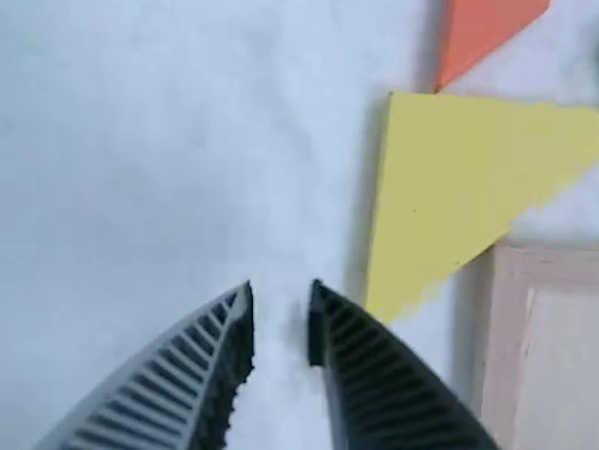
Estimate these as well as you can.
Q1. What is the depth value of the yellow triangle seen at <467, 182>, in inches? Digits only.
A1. 5.8

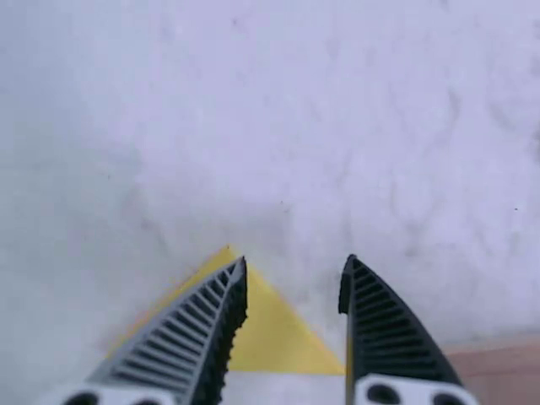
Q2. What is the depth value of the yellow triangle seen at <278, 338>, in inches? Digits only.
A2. 6.0

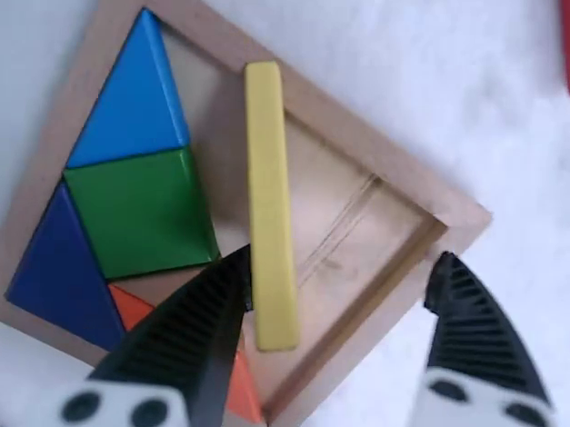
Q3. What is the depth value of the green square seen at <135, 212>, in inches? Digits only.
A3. 4.8

